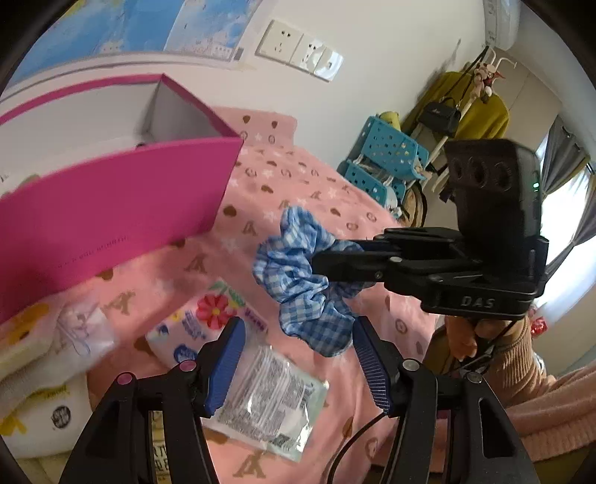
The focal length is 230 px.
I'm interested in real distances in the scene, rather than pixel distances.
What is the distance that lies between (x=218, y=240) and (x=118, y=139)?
0.808ft

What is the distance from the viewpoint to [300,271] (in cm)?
11.5

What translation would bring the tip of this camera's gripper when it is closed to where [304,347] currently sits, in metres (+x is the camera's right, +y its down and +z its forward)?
(0.005, 0.038, 0.052)

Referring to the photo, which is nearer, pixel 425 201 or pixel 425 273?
pixel 425 273

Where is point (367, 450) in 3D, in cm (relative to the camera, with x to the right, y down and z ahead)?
(5.8, 16.0, 13.7)

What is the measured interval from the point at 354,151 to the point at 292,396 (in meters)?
0.896

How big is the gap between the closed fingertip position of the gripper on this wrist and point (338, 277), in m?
0.034

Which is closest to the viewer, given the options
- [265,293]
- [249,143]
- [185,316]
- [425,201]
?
[185,316]

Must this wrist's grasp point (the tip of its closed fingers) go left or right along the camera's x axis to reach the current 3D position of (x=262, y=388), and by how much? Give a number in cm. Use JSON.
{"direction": "left", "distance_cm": 2.2}

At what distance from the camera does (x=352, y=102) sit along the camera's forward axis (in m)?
0.579

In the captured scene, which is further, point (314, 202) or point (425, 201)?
point (425, 201)

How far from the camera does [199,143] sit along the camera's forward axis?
0.127 m

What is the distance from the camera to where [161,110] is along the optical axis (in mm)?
221

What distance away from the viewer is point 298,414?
5.23 inches

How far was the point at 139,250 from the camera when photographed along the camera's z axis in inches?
6.24

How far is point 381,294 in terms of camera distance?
0.868 feet

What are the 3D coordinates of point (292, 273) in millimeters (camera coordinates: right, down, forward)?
(-3, 7, 115)

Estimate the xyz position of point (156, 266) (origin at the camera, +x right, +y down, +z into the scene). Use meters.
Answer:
(-0.119, 0.005, 0.167)

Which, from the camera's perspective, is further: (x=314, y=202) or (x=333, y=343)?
(x=314, y=202)

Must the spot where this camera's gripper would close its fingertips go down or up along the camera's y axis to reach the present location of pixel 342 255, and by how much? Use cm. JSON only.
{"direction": "up", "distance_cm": 3.7}

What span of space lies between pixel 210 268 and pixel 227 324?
0.102 meters

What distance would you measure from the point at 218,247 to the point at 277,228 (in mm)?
79

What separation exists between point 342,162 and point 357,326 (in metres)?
0.874

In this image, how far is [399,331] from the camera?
0.789ft

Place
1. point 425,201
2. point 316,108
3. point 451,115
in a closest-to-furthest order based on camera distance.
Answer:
point 316,108 < point 451,115 < point 425,201

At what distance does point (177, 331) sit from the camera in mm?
123

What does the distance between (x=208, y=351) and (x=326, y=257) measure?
7.6 cm
